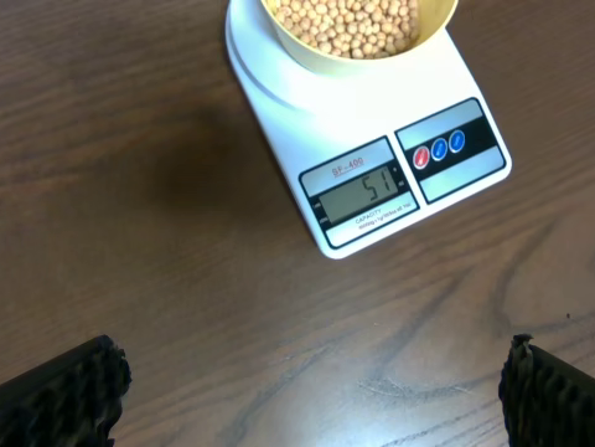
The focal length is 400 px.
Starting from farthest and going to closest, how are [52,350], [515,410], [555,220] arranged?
[555,220] → [52,350] → [515,410]

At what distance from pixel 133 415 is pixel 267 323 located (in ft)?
0.329

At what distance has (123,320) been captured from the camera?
268 mm

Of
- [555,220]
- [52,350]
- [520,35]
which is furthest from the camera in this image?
[520,35]

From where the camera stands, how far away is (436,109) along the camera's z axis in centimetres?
27.5

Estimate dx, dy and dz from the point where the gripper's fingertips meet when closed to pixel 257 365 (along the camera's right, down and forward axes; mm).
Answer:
(-30, 59, 170)

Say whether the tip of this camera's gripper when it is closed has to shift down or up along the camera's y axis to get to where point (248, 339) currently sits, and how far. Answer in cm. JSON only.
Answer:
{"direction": "down", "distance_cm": 4.3}

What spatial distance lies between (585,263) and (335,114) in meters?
0.213

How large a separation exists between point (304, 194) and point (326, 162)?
26 mm

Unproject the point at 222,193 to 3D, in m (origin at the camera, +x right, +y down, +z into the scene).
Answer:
(-0.052, -0.021, 0.284)

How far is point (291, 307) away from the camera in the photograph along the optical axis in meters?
0.272

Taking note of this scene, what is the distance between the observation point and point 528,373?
8.7cm

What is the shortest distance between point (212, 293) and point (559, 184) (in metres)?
0.266

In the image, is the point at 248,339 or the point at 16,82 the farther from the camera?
the point at 16,82

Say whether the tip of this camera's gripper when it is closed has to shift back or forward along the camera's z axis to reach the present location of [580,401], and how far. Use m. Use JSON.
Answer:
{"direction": "back", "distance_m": 0.025}

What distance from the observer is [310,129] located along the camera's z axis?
0.269 meters

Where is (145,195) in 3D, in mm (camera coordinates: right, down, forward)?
(-104, -19, 282)

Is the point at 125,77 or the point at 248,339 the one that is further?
the point at 125,77

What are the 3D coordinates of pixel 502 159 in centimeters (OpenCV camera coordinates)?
(14.5, -4.5, 27.6)

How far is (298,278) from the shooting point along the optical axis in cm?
27.5

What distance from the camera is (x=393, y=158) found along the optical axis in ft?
0.887

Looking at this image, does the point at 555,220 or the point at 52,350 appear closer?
the point at 52,350

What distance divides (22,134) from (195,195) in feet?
0.416

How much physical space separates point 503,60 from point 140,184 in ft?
0.953

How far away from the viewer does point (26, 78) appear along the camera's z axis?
0.295 meters

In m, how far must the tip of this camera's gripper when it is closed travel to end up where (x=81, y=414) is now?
0.050

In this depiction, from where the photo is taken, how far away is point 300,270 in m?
0.276
